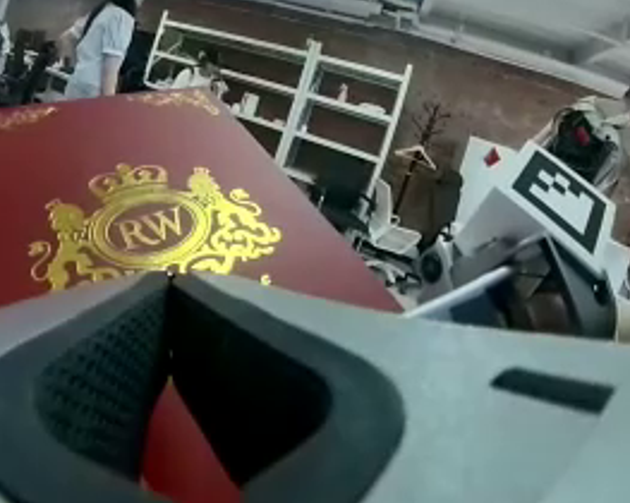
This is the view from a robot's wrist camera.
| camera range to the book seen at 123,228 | 0.5 feet |
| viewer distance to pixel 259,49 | 12.8 feet |
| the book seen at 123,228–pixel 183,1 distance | 17.2 feet |
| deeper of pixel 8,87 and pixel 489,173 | pixel 489,173 |
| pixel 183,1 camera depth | 12.7 feet |
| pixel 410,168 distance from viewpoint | 13.7 feet |
